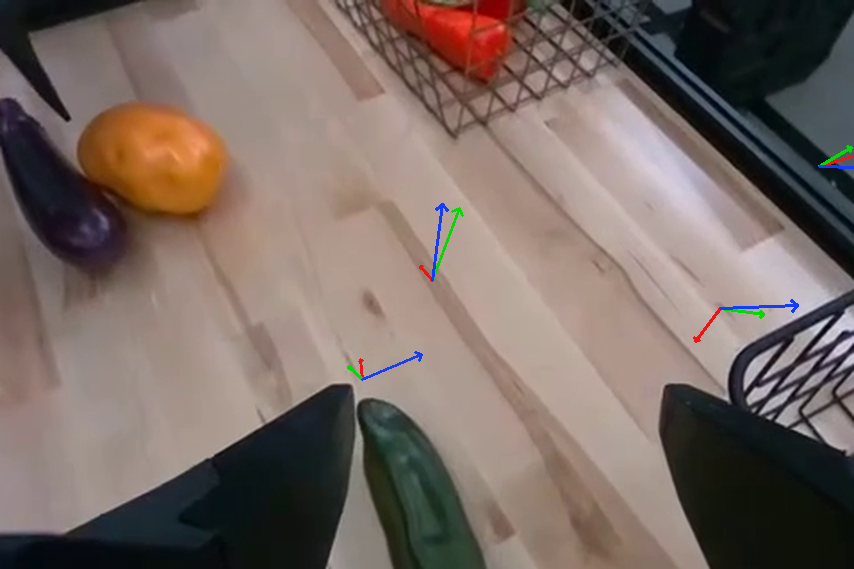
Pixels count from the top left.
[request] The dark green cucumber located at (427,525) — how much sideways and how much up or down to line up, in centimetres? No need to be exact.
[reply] left 3; down 12
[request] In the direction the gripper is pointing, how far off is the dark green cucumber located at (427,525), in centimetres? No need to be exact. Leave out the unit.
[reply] 11
